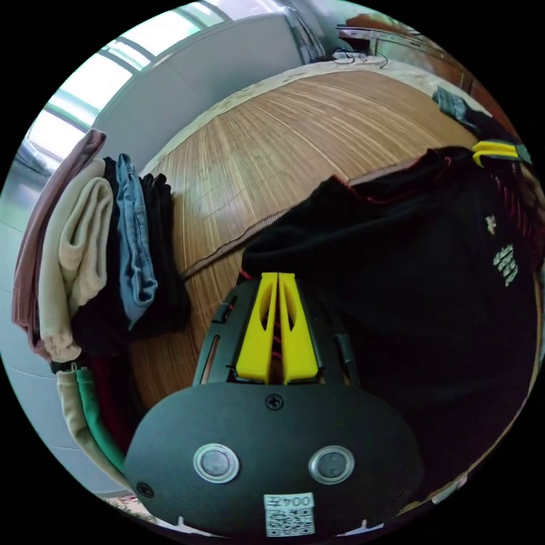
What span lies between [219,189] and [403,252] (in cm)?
30.6

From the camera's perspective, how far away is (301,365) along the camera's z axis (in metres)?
0.06

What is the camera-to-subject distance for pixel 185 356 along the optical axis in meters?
0.22

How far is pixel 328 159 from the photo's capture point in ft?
0.63

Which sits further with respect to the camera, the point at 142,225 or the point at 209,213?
the point at 209,213

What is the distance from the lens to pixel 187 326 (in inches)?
8.90

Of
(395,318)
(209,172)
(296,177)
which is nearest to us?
(395,318)

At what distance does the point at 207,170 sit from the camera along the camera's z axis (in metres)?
0.30

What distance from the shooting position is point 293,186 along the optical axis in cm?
20.3

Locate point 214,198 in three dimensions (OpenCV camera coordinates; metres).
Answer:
(-0.113, -0.145, 0.259)

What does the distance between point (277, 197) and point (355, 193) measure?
4.12 inches

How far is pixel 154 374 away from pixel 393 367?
41.2 centimetres

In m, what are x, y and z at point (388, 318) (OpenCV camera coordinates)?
(0.118, 0.043, 0.139)

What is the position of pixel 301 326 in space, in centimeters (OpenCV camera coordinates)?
(1.3, 2.6, 8.1)

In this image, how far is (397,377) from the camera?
0.11 m

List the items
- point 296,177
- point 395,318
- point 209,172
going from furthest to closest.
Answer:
point 209,172, point 296,177, point 395,318

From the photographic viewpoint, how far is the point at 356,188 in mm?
169

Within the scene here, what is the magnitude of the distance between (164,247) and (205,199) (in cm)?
12.1

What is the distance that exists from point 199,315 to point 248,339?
0.596 ft

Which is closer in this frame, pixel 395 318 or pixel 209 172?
pixel 395 318

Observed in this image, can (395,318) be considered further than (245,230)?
No

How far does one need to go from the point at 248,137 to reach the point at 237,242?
28.1cm

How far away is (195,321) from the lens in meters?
0.22
